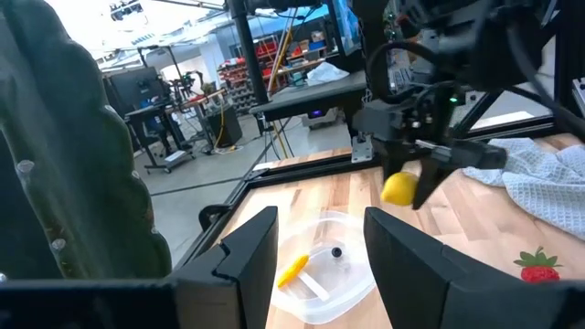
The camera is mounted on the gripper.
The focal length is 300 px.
What is the Euclidean distance between the spot at pixel column 36, row 256 and the spot at pixel column 69, row 103, in mm? No need to be exact. Just the number.
=> 74
I'm wondering how far the spot at pixel column 120, row 276 is from the spot at pixel column 184, row 26. [mm] No need to be exact. Just the number.
=> 5171
I'm trying to figure out if the spot at pixel column 430, row 92 or the spot at pixel column 69, row 103 is closer to the camera. Which?
=> spot at pixel column 69, row 103
